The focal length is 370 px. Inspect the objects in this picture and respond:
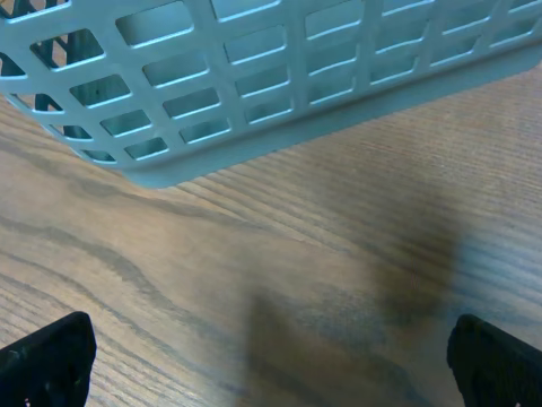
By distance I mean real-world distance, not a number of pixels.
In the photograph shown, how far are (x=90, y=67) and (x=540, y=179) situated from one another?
238 millimetres

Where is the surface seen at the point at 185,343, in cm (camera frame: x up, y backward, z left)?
(-7.4, -19.4, 4.5)

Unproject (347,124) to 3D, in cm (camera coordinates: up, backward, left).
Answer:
(5.2, -24.3, -5.0)

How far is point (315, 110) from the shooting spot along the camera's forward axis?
0.209 meters

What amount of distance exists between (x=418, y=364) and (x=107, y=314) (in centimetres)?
16.8

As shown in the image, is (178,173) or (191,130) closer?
(191,130)

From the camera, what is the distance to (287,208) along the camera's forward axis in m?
0.225

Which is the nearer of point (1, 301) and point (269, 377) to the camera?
point (269, 377)

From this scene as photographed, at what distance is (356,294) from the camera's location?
0.635 ft

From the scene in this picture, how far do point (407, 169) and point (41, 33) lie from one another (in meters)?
0.195

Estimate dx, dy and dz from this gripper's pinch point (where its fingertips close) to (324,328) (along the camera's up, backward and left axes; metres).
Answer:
(-0.030, -0.092, -0.029)

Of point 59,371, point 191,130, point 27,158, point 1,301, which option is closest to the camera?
point 59,371

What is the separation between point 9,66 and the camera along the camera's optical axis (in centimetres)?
14.6

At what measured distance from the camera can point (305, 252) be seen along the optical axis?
0.687 ft

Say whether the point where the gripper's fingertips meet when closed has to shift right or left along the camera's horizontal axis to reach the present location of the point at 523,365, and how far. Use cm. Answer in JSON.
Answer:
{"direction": "right", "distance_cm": 4.9}

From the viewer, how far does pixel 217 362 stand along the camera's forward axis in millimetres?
187

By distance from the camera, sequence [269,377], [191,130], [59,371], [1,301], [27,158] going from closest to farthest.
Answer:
[59,371] < [269,377] < [191,130] < [1,301] < [27,158]

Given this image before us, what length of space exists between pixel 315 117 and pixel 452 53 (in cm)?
8.1

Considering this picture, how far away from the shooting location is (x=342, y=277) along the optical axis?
19.9 centimetres

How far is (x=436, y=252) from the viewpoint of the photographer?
0.198 meters

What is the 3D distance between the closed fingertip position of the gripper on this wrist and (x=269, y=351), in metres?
0.100

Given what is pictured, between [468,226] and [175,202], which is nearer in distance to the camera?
[468,226]

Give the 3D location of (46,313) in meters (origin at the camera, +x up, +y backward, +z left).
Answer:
(-0.065, -0.214, 0.132)

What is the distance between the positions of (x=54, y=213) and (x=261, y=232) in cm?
14.7

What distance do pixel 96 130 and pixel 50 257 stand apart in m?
0.109

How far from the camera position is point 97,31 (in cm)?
12.9

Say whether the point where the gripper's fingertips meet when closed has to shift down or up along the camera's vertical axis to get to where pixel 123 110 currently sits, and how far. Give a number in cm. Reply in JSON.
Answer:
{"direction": "up", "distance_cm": 7.6}
